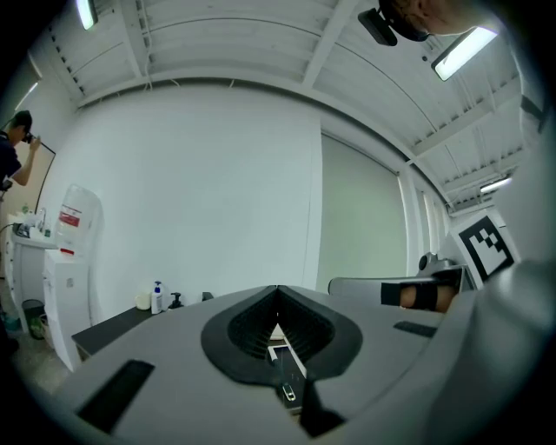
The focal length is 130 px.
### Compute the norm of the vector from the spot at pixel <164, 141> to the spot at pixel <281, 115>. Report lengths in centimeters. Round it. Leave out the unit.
99

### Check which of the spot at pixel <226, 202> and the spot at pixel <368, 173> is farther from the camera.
spot at pixel <368, 173>

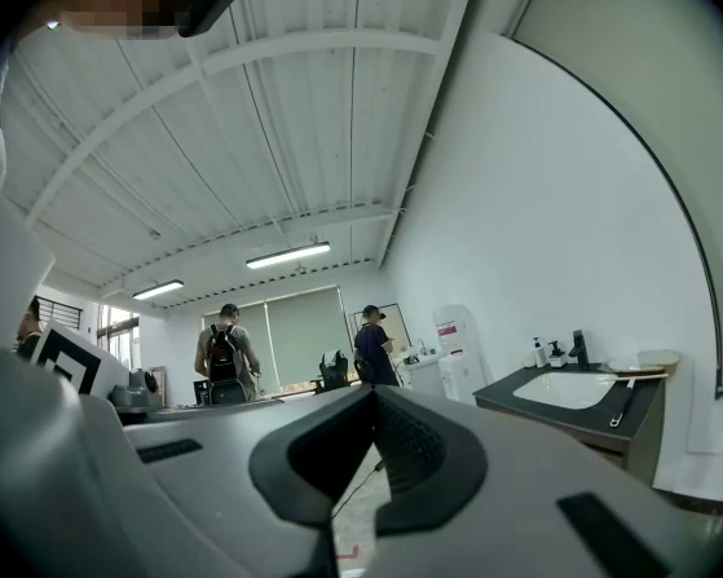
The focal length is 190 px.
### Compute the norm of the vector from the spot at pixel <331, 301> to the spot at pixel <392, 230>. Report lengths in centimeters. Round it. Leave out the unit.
198

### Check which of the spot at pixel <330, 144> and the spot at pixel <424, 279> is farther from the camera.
spot at pixel <424, 279>

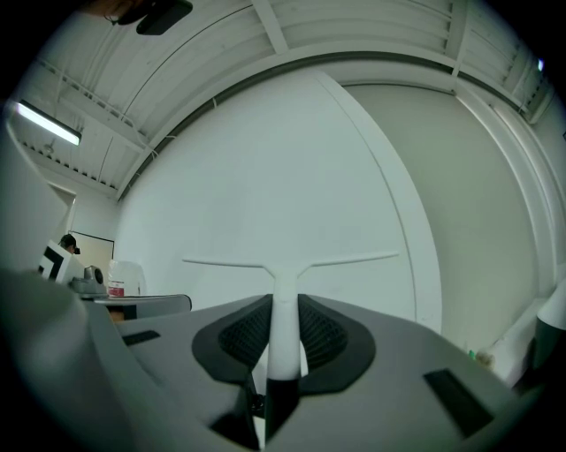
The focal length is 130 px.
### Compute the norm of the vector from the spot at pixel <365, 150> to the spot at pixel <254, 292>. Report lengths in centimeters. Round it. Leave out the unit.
60

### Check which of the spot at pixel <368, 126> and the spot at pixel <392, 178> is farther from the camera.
spot at pixel <368, 126>

